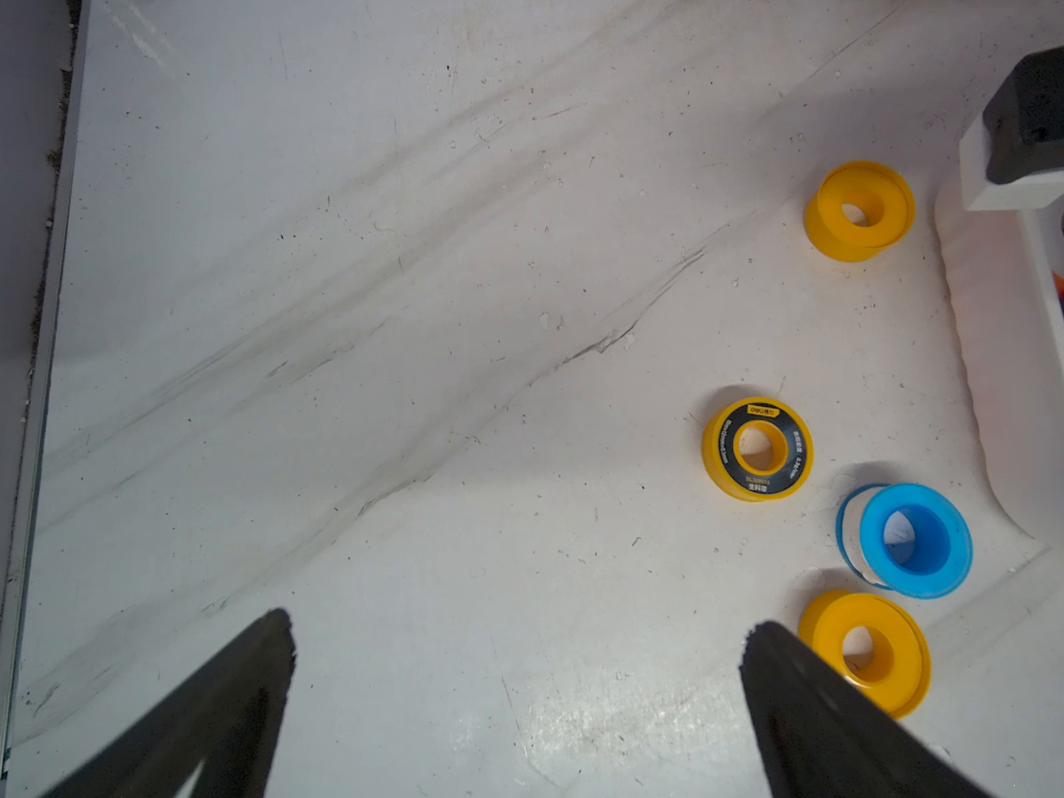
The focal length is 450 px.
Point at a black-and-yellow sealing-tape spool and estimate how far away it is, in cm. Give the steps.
Position in the image: (749, 483)
Edges: (702, 449), (812, 449)
Size in the image = 812 - 702 = 110 px
Actual size ≈ 5.9 cm
Distance from the camera = focal length × actual size / size in the image = 450 × 5.9 / 110 = 24.1 cm
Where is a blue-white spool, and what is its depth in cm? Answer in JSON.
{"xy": [904, 541], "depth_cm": 25.0}
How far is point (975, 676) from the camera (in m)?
0.24
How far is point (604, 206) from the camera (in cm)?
30.6
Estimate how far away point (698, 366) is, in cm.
28.0
